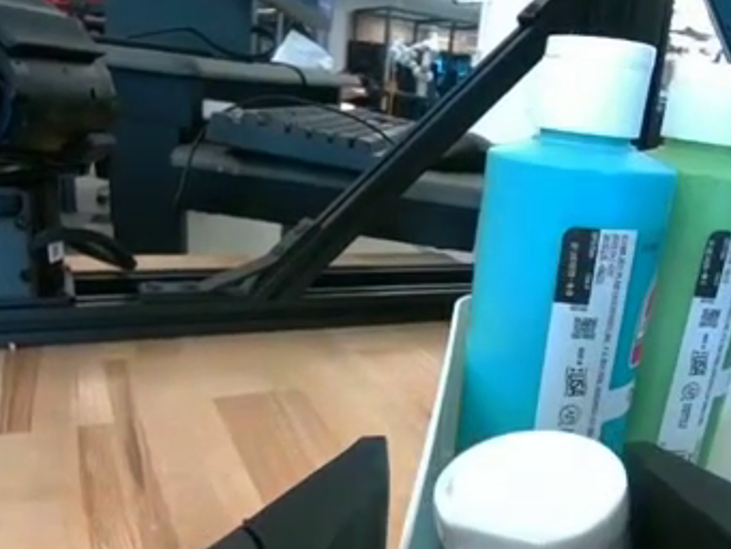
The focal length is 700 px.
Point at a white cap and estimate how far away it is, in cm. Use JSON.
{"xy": [717, 93], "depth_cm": 19.4}
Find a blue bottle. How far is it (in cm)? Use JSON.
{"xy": [577, 191], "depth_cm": 16.6}
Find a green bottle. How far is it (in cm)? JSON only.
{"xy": [725, 209], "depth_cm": 19.0}
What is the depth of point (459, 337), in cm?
21.3
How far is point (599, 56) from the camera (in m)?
0.168
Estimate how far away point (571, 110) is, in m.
0.171
